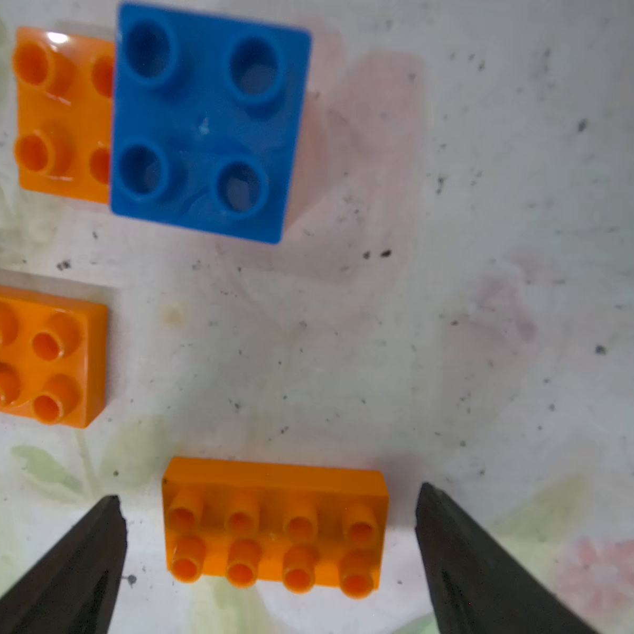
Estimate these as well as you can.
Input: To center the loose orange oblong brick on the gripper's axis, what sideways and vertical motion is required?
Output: right 0.001 m / down 0.009 m
